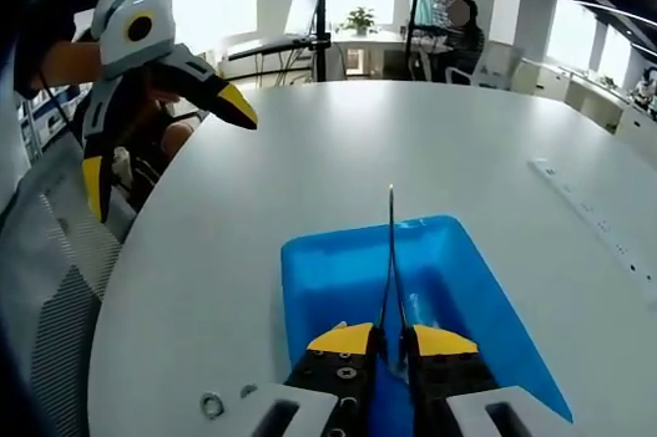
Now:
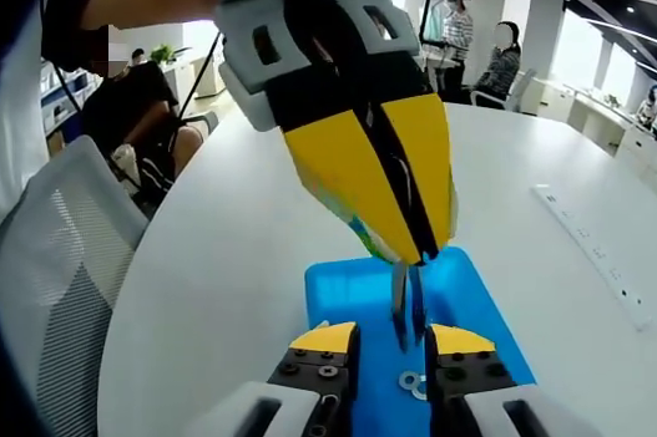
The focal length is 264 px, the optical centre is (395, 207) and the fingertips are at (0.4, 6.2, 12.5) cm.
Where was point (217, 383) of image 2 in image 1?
[201, 366]
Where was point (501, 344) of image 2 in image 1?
[500, 321]
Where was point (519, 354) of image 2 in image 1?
[522, 329]
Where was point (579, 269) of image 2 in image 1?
[583, 243]
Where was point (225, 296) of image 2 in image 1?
[208, 276]
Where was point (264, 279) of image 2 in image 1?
[250, 258]
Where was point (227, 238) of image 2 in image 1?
[212, 220]
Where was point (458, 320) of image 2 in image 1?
[452, 294]
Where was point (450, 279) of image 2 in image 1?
[444, 249]
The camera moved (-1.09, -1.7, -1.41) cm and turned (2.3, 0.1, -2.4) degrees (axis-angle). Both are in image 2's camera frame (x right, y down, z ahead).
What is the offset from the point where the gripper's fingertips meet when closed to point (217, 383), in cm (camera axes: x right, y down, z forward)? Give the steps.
Match in image 1: (201, 366)
Lens distortion: too large to triangulate
Depth ~ 12.7 cm
Right of the camera ~ -13.0 cm
Down from the camera ~ 12.9 cm
Offset = (right, down, depth) - fingertips = (-13.0, 12.9, 12.7) - (0.4, 6.2, 12.5) = (-13.4, 6.7, 0.2) cm
Would closing now pinch that exact spot? no
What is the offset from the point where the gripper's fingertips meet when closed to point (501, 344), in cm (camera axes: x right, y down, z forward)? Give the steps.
Match in image 1: (500, 321)
Lens distortion: too large to triangulate
Depth ~ 14.8 cm
Right of the camera ~ 7.1 cm
Down from the camera ~ 9.1 cm
Offset = (right, down, depth) - fingertips = (7.1, 9.1, 14.8) - (0.4, 6.2, 12.5) = (6.7, 2.9, 2.3) cm
Would closing now pinch that exact spot? no
